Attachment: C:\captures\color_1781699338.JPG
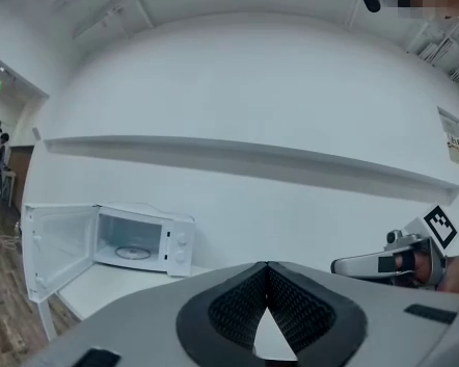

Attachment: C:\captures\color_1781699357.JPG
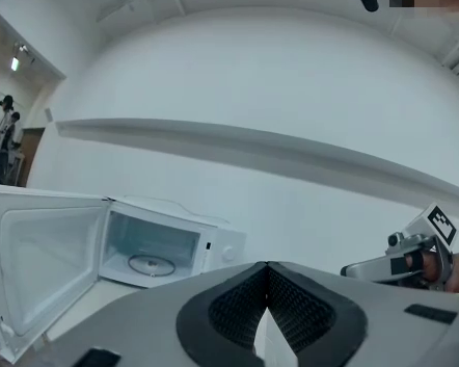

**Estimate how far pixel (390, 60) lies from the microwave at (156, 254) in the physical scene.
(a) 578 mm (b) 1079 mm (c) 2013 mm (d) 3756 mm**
(c)

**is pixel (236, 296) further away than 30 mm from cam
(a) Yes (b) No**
(a)

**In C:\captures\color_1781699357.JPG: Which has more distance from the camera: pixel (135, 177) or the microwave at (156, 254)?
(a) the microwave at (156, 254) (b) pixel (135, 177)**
(b)

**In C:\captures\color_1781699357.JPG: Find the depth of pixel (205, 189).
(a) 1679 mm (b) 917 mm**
(b)

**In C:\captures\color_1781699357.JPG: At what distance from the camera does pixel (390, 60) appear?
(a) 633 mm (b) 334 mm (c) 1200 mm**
(a)

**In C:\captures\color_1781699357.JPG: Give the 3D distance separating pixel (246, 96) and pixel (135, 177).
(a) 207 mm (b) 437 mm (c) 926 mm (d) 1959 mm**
(c)

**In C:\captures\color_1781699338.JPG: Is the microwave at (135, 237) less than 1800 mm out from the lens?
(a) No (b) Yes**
(b)

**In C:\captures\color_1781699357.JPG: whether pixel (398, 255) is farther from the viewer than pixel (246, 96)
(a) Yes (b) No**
(b)

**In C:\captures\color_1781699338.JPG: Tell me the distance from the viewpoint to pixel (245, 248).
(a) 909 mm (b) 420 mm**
(a)

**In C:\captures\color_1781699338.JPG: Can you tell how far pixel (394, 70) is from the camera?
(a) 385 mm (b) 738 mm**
(b)

